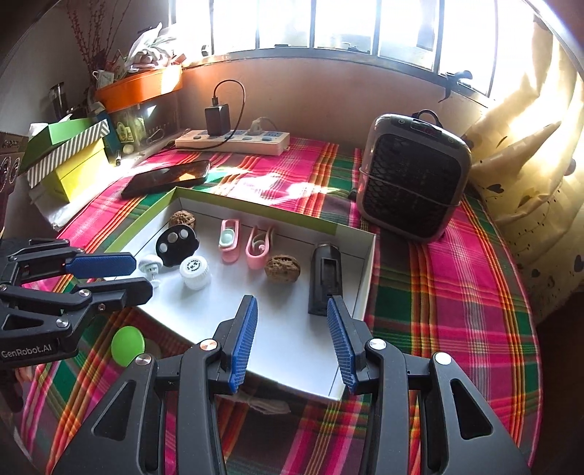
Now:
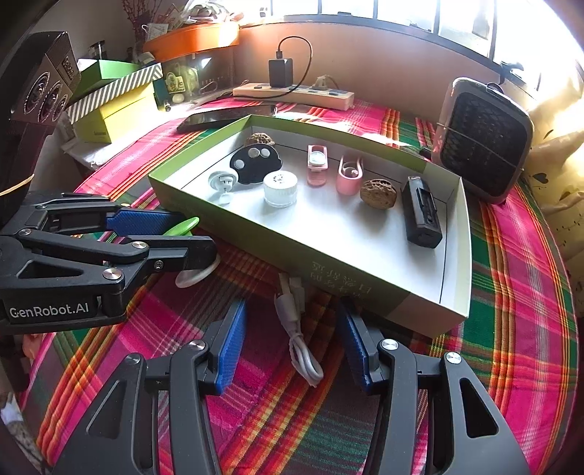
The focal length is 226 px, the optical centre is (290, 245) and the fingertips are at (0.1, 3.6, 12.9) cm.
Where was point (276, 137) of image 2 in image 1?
[199, 208]
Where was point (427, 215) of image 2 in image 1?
[327, 289]
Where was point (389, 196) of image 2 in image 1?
[289, 274]
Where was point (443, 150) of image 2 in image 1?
[365, 199]
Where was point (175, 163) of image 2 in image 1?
[116, 243]
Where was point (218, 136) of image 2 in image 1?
[149, 214]
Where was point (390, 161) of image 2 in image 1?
[301, 227]
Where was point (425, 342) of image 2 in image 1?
[320, 407]
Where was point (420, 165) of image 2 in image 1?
[330, 228]
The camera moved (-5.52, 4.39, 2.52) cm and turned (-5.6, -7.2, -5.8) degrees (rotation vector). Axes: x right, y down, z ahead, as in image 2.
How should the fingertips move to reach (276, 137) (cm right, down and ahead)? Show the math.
In image 1: (199, 208)
Lens distortion: too large to triangulate
Depth ≈ 23.8 cm
Right of the camera ≈ -1.6 cm
Down from the camera ≈ -12.4 cm
From the fingertips = (right, down, depth) − fingertips = (-1.6, -12.4, 23.8) − (0.1, 3.6, 12.9) = (-1.7, -16.0, 10.9) cm
Would closing now pinch that exact spot? no
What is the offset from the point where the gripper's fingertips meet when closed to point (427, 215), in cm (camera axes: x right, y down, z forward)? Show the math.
In image 1: (327, 289)
Lens distortion: too large to triangulate
Depth ≈ 14.5 cm
Right of the camera ≈ 10.2 cm
Down from the camera ≈ -2.2 cm
From the fingertips = (right, down, depth) − fingertips = (10.2, -2.2, 14.5) − (0.1, 3.6, 12.9) = (10.1, -5.8, 1.6) cm
Would closing now pinch that exact spot? no
